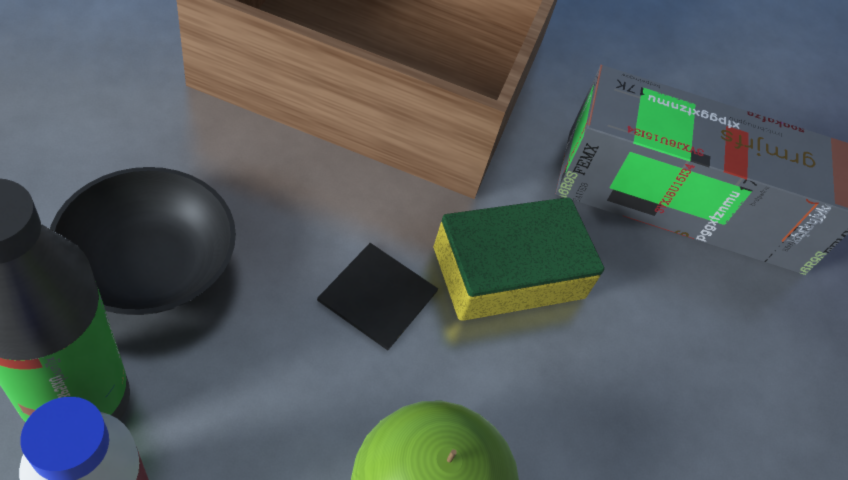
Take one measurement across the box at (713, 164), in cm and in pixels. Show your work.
True size ≈ 9.3 cm
Opposite edges: (691, 237), (732, 106)
Size in pixels = √((732 − 691)² + (237 − 106)²) = 137 px
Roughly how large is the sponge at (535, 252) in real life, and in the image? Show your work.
True size ≈ 9.6 cm
Opposite edges: (441, 269), (592, 242)
Size in pixels = √((592 − 441)² + (269 − 242)²) = 153 px
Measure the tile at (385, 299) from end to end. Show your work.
True size ≈ 5.4 cm
Opposite edges: (343, 270), (413, 319)
Size in pixels = √((413 − 343)² + (319 − 270)²) = 85 px
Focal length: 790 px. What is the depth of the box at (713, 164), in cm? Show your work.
Depth = focal length × true size ÷ size in pixels = 790 × 9.3 ÷ 137 = 53.6 cm
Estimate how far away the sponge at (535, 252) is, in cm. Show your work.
Depth = focal length × true size ÷ size in pixels = 790 × 9.6 ÷ 153 = 49.6 cm
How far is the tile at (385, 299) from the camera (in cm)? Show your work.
Depth = focal length × true size ÷ size in pixels = 790 × 5.4 ÷ 85 = 50.2 cm
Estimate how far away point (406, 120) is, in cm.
51.0
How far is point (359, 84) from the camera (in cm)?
50.0
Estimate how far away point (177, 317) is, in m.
0.457
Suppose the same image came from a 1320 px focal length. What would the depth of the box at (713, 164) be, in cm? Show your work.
Depth = focal length × true size ÷ size in pixels = 1320 × 9.3 ÷ 137 = 89.6 cm
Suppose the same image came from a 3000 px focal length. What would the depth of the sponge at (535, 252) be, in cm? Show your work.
Depth = focal length × true size ÷ size in pixels = 3000 × 9.6 ÷ 153 = 188.2 cm
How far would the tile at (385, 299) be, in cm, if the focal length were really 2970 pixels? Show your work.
Depth = focal length × true size ÷ size in pixels = 2970 × 5.4 ÷ 85 = 188.7 cm
